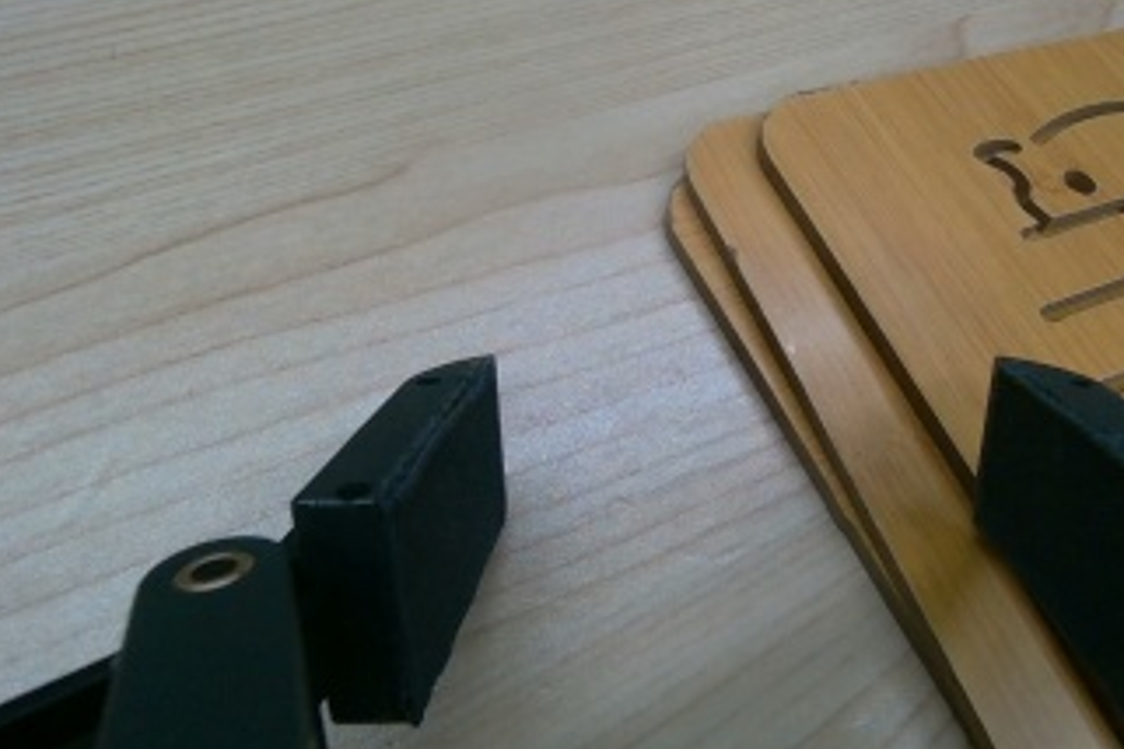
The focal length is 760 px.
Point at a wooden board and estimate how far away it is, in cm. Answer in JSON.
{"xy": [1045, 740], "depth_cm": 9.8}
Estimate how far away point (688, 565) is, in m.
0.11
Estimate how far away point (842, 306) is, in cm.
12.6
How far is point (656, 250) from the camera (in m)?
0.14
